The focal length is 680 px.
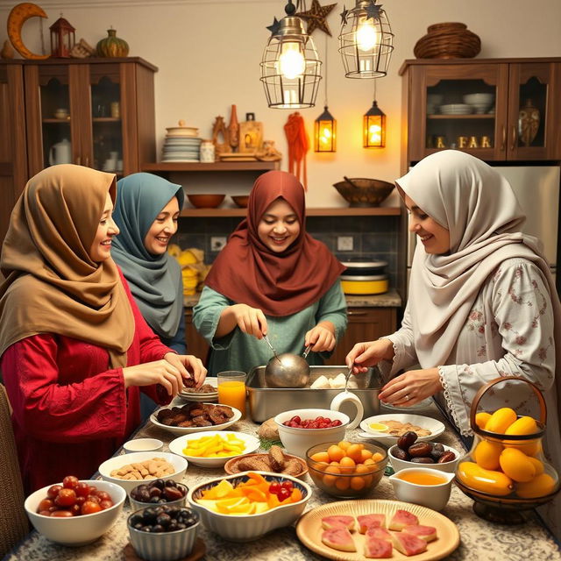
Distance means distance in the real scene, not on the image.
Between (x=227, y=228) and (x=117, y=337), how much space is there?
2.81m

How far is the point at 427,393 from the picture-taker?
69.7 inches

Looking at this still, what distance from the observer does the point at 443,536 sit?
4.05 feet

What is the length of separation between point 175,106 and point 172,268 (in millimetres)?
2028

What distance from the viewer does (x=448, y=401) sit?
5.71 ft

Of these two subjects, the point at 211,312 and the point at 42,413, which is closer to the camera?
the point at 42,413

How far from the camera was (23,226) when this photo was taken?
181 cm

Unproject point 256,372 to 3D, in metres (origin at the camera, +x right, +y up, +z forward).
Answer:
(-0.08, -0.29, 2.14)

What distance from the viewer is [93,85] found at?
4.27 m

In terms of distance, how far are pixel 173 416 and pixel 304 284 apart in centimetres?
106

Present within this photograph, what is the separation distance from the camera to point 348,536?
1.22 meters

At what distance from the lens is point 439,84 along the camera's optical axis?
4039mm

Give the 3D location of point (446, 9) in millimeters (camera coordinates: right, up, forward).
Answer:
(1065, 1740, 4332)

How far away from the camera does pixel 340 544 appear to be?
3.91 ft

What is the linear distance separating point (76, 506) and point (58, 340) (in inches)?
24.6

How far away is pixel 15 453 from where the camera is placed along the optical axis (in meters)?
1.68

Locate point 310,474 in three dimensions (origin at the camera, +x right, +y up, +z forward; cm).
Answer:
(6, -41, 142)

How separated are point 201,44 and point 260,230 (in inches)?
90.3

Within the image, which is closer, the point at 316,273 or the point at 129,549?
the point at 129,549

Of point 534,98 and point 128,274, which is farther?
point 534,98

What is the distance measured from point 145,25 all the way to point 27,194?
310 centimetres

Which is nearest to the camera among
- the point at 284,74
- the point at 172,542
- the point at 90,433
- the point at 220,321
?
the point at 172,542

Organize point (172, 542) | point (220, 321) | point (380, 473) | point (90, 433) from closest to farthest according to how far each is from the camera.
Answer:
point (172, 542) < point (380, 473) < point (90, 433) < point (220, 321)
